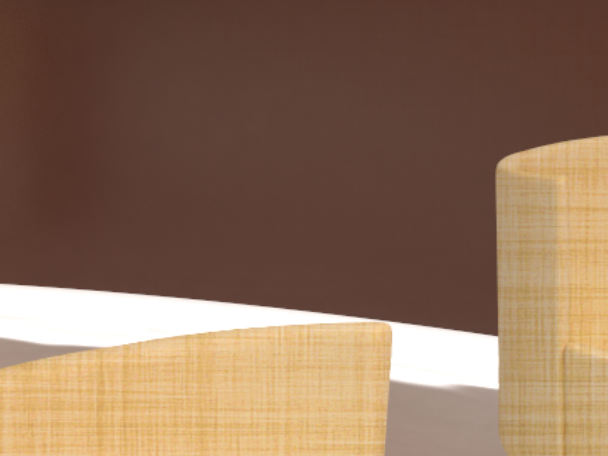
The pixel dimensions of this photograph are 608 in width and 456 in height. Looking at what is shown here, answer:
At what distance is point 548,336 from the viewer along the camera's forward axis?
2550 mm

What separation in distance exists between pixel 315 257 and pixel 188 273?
1.55ft

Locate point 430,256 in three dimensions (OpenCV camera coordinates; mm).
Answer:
(445, 98, 4382)

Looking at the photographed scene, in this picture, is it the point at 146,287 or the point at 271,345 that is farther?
the point at 146,287

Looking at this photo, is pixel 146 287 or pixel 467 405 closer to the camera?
pixel 467 405

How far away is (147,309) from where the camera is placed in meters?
4.73

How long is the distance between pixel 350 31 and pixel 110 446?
3011mm

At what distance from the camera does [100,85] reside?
444 cm

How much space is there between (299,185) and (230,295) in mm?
487

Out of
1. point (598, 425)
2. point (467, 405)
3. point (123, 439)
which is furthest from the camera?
point (467, 405)

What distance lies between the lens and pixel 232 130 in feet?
14.5

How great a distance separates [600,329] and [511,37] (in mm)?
1382

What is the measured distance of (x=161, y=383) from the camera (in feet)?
4.75

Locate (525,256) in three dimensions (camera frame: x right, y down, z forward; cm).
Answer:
(46, 6, 256)

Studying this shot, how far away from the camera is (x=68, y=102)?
446 cm

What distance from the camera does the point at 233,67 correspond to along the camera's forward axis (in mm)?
4371

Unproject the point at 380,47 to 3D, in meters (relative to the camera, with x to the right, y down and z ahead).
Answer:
(0.26, -0.62, 4.26)

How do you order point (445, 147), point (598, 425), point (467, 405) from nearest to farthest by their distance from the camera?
point (598, 425)
point (467, 405)
point (445, 147)

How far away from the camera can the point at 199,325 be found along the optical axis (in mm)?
4623

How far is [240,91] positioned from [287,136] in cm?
23

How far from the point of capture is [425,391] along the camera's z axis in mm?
4103

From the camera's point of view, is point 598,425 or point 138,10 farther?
point 138,10

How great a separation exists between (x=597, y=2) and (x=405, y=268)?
113 centimetres
